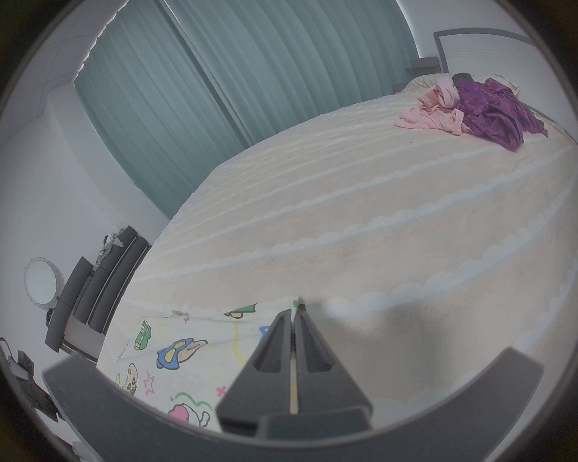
How much larger is the depth of pixel x=231, y=174 than that of pixel x=353, y=146?
Roughly 30.9 cm.
How far from pixel x=202, y=225 is pixel x=336, y=207?
Roughly 32.2 cm.
Which is at a greater distance from the camera, pixel x=336, y=207 or pixel x=169, y=206?
Pixel x=169, y=206.
